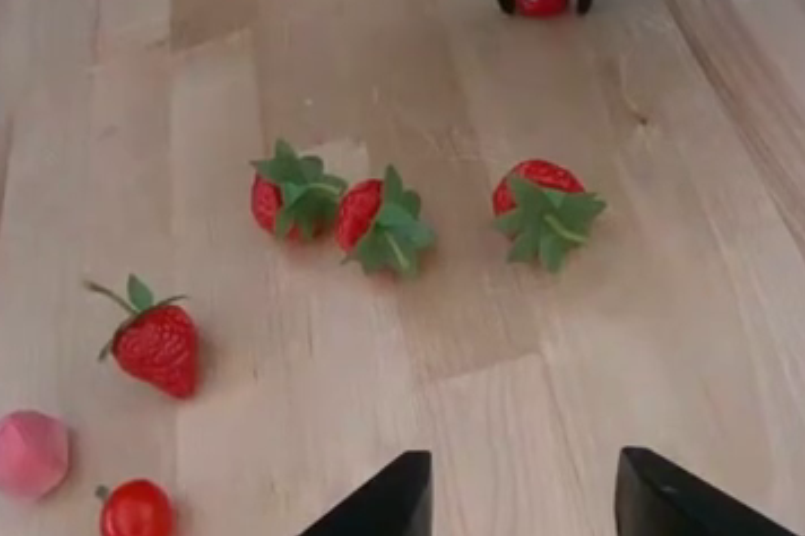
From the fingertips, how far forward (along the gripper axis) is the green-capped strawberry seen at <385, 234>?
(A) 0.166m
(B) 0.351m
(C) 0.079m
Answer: A
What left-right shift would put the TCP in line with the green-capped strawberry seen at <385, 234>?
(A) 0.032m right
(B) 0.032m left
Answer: B
